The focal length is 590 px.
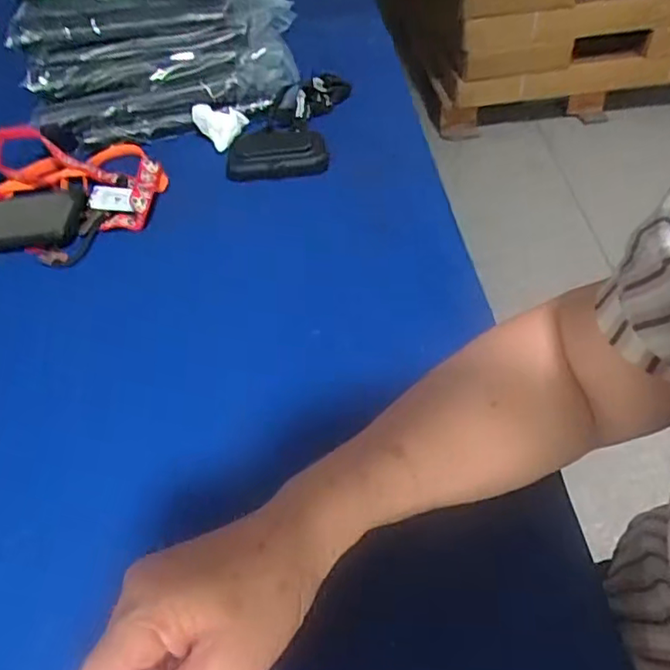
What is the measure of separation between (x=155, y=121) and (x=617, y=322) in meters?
0.60

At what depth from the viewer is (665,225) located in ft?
0.90

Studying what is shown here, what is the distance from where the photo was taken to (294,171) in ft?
2.15

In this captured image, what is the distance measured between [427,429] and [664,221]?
158 millimetres

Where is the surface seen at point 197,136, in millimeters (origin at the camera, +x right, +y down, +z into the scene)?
(-167, -241, 717)

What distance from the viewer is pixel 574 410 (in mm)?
357

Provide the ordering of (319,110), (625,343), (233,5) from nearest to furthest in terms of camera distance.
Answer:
(625,343), (233,5), (319,110)

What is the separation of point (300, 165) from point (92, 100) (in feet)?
0.88

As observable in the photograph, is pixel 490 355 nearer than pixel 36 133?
Yes

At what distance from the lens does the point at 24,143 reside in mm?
661

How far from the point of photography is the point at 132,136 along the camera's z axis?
71.1cm

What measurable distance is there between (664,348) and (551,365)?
2.97 inches

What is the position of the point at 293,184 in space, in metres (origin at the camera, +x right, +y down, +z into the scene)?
(-0.047, -0.169, 0.662)

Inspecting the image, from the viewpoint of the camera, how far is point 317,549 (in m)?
0.29

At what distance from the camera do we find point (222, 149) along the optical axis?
2.328ft

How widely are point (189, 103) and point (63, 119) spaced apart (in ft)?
0.48

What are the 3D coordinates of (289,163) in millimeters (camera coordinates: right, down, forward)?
(-50, -188, 646)

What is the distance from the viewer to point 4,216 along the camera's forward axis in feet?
2.05

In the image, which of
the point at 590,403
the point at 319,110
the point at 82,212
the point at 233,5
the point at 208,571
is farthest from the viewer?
the point at 319,110

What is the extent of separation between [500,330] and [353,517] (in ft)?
0.52

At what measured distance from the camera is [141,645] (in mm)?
249

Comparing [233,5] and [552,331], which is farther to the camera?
[233,5]
